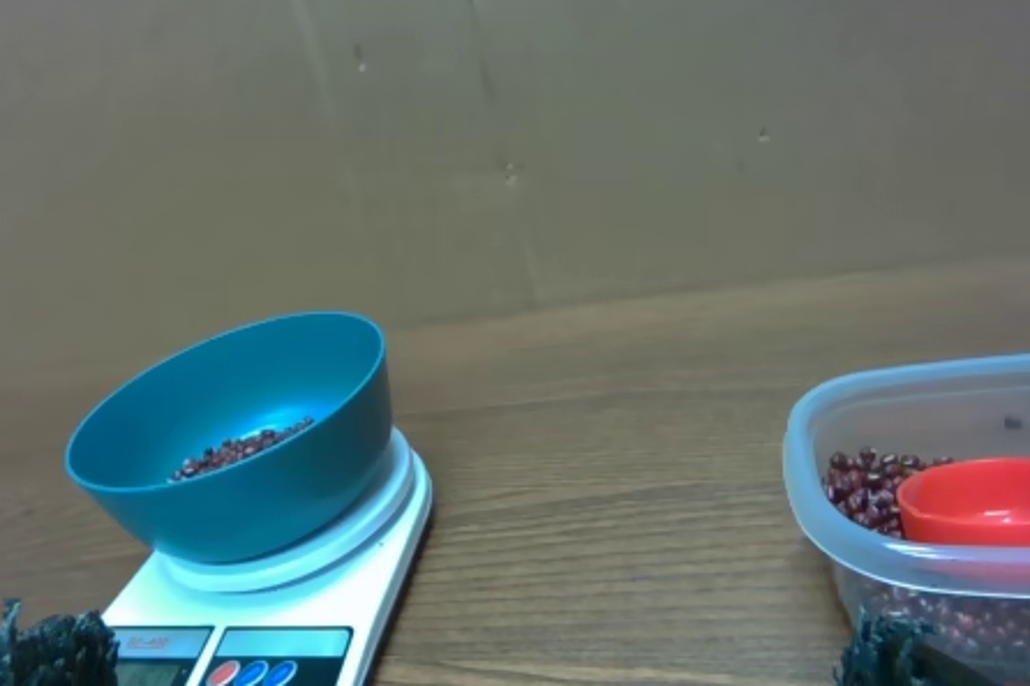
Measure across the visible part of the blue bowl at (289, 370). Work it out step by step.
Physical size ~ 13.7 cm
Edge pixels: (104, 507), (387, 381)
Apparent size = sqrt((387 - 104)**2 + (507 - 381)**2) = 310 px
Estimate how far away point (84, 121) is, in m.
0.665
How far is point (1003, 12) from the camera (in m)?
0.470
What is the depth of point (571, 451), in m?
0.448
